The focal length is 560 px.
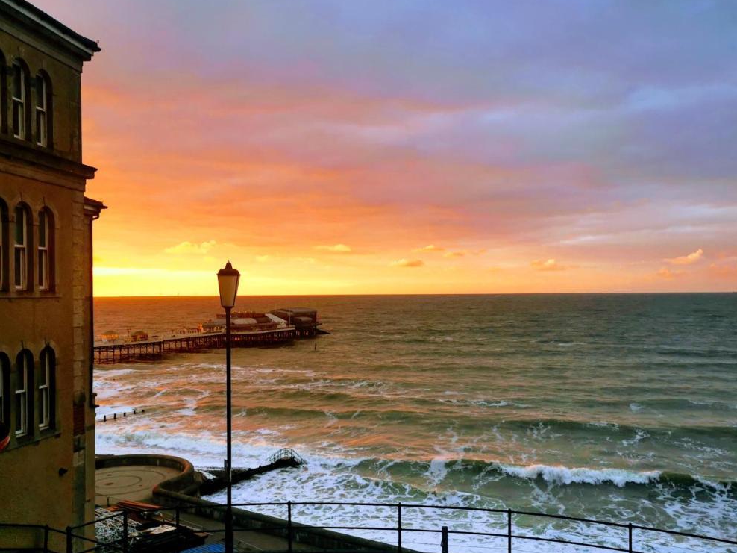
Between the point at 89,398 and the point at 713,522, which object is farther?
the point at 713,522

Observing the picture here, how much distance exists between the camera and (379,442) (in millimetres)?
34022

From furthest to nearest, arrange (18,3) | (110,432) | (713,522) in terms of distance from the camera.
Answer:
(110,432)
(713,522)
(18,3)

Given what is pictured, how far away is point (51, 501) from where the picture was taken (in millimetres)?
12048

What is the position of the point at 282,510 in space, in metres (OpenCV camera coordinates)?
(-3.84, 10.42, 24.74)

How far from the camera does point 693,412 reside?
41.2 m

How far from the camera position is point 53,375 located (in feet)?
40.1

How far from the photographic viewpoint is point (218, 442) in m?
35.8

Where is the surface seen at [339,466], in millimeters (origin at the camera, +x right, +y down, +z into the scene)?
(-1516, 10067, 29362)

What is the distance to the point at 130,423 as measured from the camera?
41195 millimetres

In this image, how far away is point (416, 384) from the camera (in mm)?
56273

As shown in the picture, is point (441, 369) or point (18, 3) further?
point (441, 369)

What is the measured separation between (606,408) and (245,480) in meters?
29.4

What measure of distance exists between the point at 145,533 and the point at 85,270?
849 cm

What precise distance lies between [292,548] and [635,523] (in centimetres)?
1338

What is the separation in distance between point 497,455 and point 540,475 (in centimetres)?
394

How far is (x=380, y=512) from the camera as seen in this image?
22.7m

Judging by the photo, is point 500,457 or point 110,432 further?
point 110,432

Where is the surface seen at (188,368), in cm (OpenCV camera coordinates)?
(-2313, 1180, 7194)

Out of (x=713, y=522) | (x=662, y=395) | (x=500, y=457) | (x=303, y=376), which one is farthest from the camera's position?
(x=303, y=376)

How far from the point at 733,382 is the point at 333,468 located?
45.9 metres

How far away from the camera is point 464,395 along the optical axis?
163 feet

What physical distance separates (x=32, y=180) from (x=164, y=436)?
2906 cm
